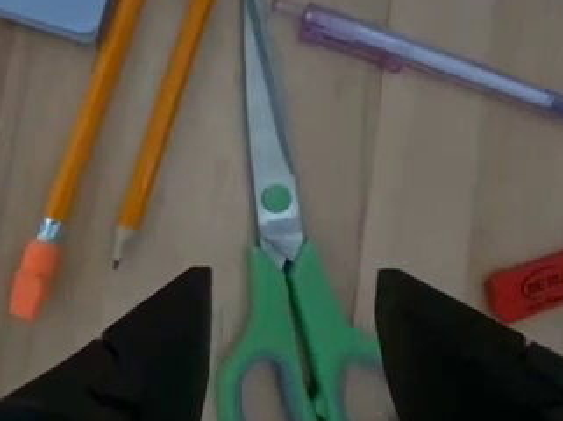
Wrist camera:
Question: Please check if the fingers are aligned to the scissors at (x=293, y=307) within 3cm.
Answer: nope

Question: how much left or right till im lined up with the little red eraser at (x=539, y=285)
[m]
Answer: Estimate: 0.109m right.

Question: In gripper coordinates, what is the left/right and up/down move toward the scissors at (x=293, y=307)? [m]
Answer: It's 0.006m right and 0.053m down.

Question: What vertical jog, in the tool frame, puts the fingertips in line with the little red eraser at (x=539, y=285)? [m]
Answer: You'd move 0.057m down.

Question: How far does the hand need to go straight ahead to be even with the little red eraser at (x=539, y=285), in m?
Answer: 0.111m more.

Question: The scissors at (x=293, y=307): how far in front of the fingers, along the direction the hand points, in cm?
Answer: Looks like 8.6cm.

